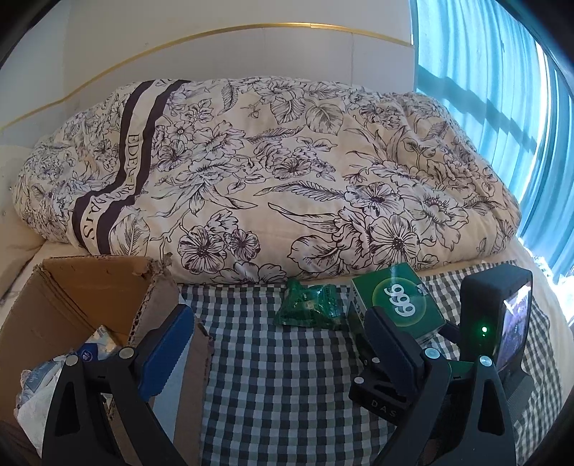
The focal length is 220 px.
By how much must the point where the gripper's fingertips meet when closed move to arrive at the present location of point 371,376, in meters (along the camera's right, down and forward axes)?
(0.071, 0.064, 0.005)

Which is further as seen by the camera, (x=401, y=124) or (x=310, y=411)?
(x=401, y=124)

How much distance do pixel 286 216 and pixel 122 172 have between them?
48.7 centimetres

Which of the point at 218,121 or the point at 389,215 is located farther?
the point at 218,121

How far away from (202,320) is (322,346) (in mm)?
160

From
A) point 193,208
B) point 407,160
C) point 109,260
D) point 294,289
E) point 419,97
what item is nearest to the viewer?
point 109,260

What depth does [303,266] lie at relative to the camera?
293 millimetres

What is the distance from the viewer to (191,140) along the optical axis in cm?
46.8

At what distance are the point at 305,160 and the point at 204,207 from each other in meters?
0.200

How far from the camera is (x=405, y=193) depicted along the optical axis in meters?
0.321

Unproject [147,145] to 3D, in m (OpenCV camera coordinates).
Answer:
(-0.333, -0.256, 0.451)

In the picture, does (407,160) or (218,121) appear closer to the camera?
(407,160)

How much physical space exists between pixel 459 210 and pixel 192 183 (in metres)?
0.499

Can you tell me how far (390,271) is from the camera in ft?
0.731

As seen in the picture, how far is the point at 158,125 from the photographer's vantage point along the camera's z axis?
1.473 feet

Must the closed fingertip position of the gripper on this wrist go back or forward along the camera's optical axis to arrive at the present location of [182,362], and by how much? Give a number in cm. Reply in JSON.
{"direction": "forward", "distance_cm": 2.2}

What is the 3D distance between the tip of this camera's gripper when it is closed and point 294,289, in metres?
0.154

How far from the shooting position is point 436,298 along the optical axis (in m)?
0.265

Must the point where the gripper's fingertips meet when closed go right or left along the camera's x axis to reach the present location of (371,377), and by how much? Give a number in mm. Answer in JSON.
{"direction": "right", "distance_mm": 71}

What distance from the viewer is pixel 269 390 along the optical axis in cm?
20.5

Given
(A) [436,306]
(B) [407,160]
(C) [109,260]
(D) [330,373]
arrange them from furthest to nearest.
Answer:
(B) [407,160], (D) [330,373], (A) [436,306], (C) [109,260]

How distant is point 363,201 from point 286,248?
0.137 m

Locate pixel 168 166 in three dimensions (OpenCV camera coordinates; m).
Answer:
(-0.255, -0.185, 0.448)

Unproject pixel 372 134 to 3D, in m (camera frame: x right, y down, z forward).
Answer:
(0.206, -0.243, 0.410)

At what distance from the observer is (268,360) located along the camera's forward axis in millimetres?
234

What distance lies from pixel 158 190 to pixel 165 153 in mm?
135

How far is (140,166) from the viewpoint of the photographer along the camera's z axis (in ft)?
1.501
